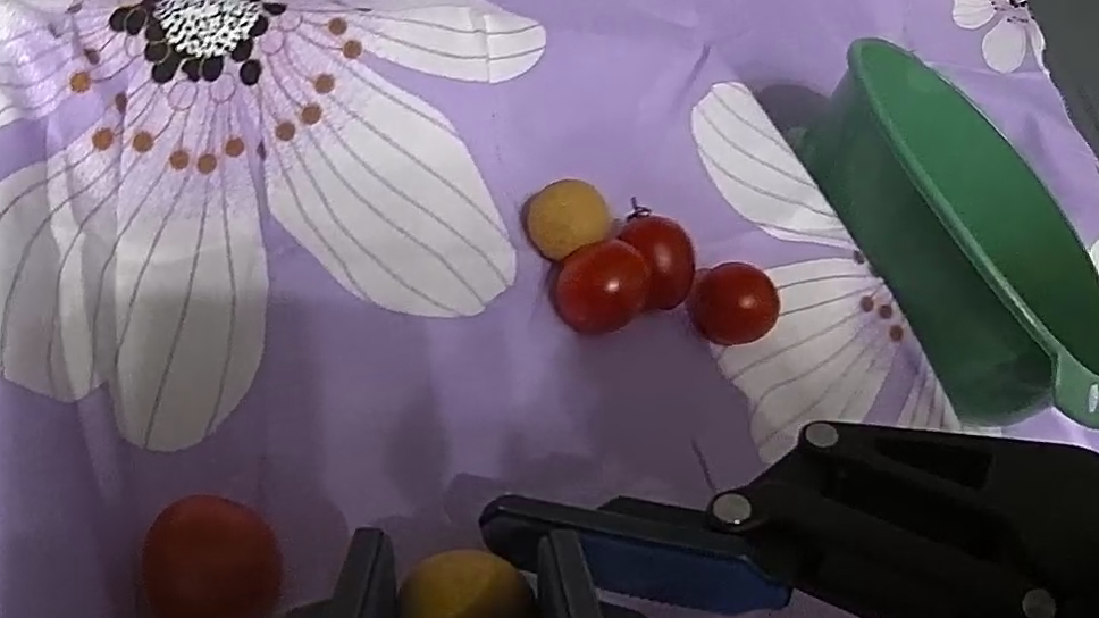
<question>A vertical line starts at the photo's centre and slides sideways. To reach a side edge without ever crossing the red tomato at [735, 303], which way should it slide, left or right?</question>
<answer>left</answer>
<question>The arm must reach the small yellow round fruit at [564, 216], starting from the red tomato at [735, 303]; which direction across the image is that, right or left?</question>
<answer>left</answer>
